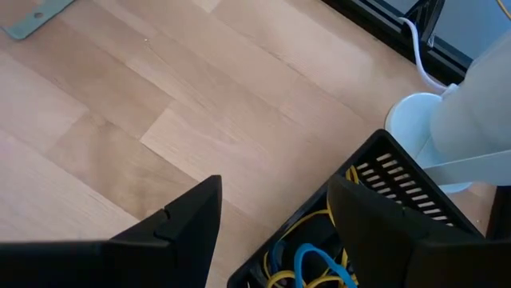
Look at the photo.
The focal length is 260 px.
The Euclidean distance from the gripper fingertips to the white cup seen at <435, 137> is 0.187 metres.
